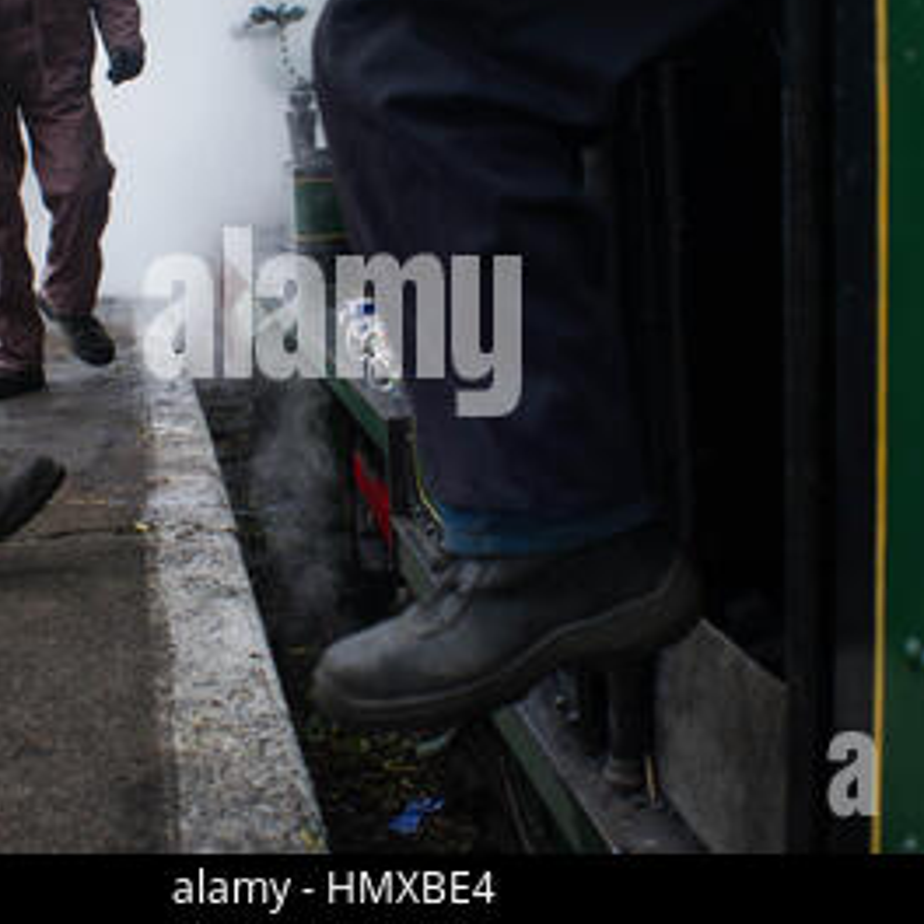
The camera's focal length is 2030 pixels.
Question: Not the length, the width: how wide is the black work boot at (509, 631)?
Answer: Somewhere near 0.10 m.

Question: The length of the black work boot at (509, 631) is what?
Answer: About 0.29 m.

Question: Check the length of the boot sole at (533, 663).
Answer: That's around 0.27 m.

